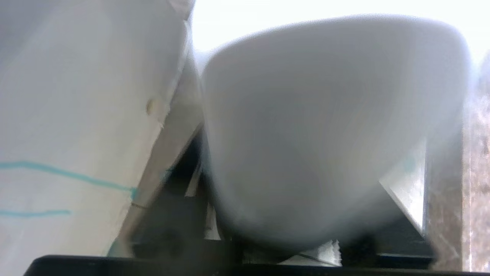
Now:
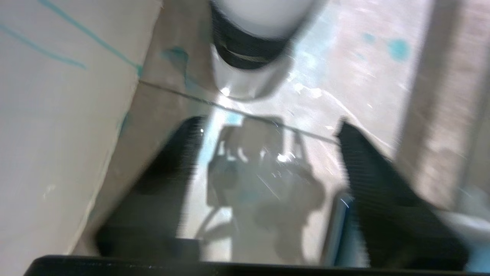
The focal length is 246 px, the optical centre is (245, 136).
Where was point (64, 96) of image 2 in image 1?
[38, 251]
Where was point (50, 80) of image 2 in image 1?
[23, 242]
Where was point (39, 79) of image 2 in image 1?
[8, 246]
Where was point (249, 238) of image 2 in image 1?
out of view
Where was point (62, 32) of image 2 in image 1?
[49, 187]
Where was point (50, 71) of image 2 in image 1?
[25, 231]
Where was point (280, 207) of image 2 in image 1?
out of view
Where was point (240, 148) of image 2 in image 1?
out of view
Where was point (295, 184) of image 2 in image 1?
out of view
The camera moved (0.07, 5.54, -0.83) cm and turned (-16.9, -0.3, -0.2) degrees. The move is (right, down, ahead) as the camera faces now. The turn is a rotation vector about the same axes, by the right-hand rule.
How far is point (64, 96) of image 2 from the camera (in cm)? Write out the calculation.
Same point in image 1: (38, 251)
Lens distortion: small
Corrected for the turn = (38, 251) rotated by (16.9, 0.3, 0.2) degrees = (57, 170)
Shift in y = 170 - 96 = 74 px
Pixels from centre = 170 - 136 = 34 px
Depth = (focal length · move down - pixels from centre · move ahead) / shift = (246 · 5.54 - 34 · (-0.83)) / 74 = (1362.84 - (-28.22)) / 74 = 1391.06 / 74 = 18.8 cm
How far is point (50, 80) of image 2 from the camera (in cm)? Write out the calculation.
Same point in image 1: (23, 242)
Lens distortion: small
Corrected for the turn = (23, 242) rotated by (16.9, 0.3, 0.2) degrees = (42, 163)
Shift in y = 163 - 80 = 83 px
Pixels from centre = 163 - 136 = 27 px
Depth = (focal length · move down - pixels from centre · move ahead) / shift = (246 · 5.54 - 27 · (-0.83)) / 83 = (1362.84 - (-22.41)) / 83 = 1385.25 / 83 = 16.7 cm
